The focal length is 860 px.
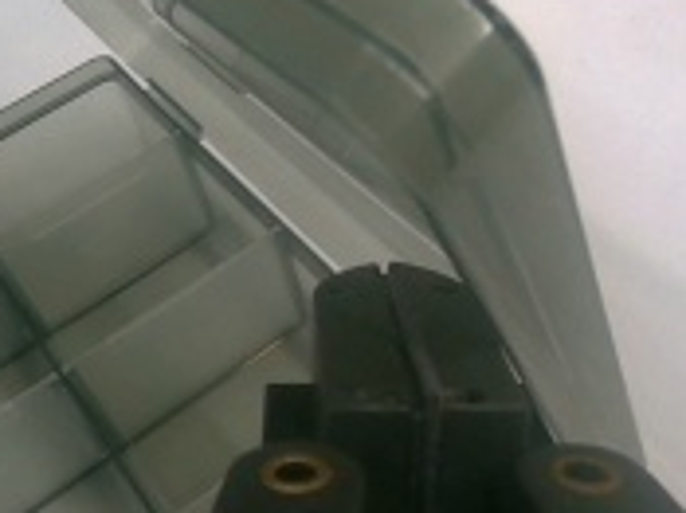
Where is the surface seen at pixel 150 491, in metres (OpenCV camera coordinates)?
(-0.050, 0.061, 0.215)

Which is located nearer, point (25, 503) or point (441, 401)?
point (441, 401)

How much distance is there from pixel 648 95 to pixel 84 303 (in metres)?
0.193

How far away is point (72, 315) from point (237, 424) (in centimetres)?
6.5

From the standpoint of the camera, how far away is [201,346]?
0.713 ft

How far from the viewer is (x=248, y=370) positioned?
9.22 inches

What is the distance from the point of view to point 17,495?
0.205 meters

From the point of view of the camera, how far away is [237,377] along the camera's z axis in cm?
23.4

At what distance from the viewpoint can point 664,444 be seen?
21.0 cm

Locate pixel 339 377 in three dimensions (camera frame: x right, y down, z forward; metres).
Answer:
(0.000, 0.012, 0.084)

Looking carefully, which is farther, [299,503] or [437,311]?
[437,311]

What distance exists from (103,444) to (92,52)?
0.602 feet

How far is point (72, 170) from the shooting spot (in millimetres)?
277

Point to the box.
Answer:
[45, 362]

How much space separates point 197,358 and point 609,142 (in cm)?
14.8

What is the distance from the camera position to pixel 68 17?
356 millimetres

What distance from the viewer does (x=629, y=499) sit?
68mm
